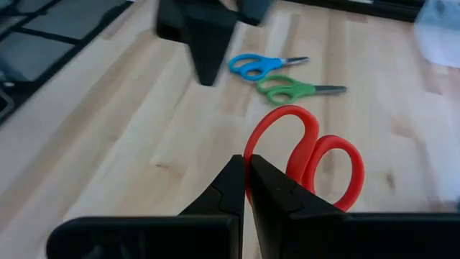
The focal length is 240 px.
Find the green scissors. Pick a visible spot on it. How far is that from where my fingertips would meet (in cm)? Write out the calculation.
Where the fingertips would meet: pixel (252, 167), depth ~ 10.9 cm
Green scissors: pixel (296, 89), depth ~ 31.8 cm
Ahead = object depth - fingertip depth = 31.8 - 10.9 = 20.9 cm
Right of the fingertips ~ 8.0 cm
Down from the fingertips ~ -7.0 cm
Distance = sqrt(ahead**2 + right**2 + down**2) = sqrt(20.9**2 + 8.0**2 + (-7.0)**2) = 23.4 cm
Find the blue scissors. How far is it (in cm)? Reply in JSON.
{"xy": [264, 64], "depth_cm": 34.6}
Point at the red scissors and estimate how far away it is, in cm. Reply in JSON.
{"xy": [310, 150], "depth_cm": 10.3}
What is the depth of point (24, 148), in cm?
25.7
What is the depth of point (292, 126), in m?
0.29
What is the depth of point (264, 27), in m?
0.42
